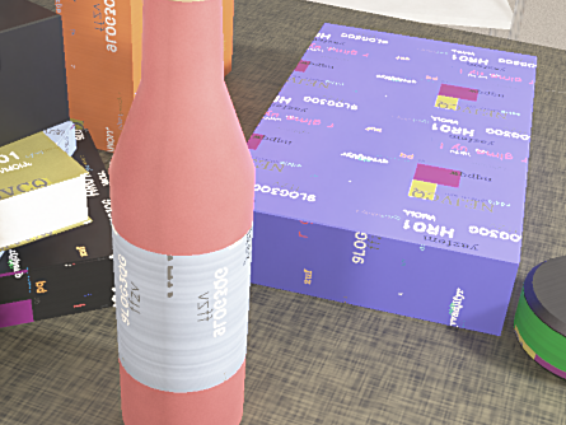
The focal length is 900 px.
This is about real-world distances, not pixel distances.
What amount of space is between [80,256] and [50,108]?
0.275 feet

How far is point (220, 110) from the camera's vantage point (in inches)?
13.68

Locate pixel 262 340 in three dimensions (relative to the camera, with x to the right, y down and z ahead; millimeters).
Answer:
(-11, 71, 494)

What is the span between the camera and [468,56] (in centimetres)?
71.8

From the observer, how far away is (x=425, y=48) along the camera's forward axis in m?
0.726

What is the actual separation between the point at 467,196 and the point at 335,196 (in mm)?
80

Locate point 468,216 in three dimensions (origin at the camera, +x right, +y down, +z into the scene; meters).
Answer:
(0.107, 0.003, 0.517)

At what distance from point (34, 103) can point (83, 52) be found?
0.466 ft

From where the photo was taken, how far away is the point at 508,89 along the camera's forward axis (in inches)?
26.36

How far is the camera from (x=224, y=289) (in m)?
0.378

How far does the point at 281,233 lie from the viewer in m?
0.512

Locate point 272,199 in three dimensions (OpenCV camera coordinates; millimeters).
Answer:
(-6, -8, 520)

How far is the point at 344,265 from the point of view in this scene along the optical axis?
0.512m

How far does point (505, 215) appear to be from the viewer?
0.521 metres

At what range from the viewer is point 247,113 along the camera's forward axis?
2.380 ft
